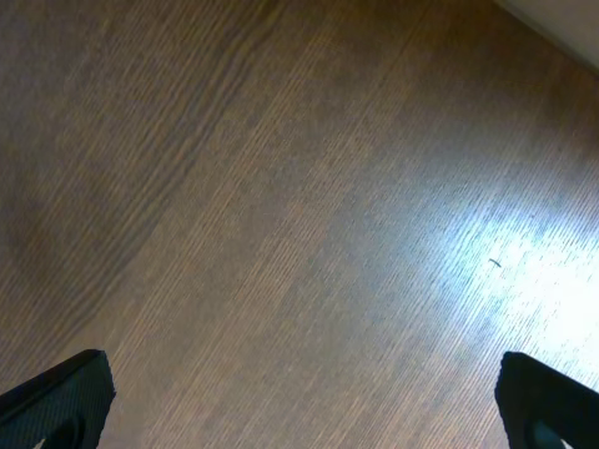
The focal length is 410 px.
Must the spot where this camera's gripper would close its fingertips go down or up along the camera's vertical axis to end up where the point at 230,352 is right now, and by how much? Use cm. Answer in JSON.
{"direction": "down", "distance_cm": 5.5}

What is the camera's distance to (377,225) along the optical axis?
0.286 meters

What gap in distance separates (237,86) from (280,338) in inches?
6.94

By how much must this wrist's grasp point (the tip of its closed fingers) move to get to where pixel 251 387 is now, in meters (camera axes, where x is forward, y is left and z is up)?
(0.190, 0.034, -0.080)

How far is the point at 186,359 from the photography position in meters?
0.280

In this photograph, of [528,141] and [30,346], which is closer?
[30,346]

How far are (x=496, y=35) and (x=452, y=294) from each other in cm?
18.9

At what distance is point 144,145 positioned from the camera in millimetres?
270

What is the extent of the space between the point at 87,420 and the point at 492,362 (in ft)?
0.954

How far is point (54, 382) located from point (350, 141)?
0.238 metres

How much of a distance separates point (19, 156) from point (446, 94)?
293 millimetres

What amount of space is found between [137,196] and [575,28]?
316mm

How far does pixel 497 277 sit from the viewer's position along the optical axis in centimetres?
29.6

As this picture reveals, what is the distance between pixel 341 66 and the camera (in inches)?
10.95

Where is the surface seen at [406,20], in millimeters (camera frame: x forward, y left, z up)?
(280, -74, 142)

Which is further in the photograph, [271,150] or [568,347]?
[568,347]

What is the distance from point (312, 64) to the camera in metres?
0.276

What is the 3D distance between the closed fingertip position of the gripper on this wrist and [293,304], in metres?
0.191

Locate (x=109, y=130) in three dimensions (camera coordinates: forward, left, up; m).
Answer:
(0.268, 0.126, 0.063)

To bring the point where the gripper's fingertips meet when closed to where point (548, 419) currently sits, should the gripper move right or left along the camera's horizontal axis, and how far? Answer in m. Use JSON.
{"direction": "right", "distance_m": 0.047}

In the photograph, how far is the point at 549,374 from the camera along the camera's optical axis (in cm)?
7.8

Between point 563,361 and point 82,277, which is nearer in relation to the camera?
point 82,277

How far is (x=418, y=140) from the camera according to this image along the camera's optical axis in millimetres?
285

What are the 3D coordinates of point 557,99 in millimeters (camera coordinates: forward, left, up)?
(292, -188, 91)

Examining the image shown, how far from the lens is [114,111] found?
0.878ft
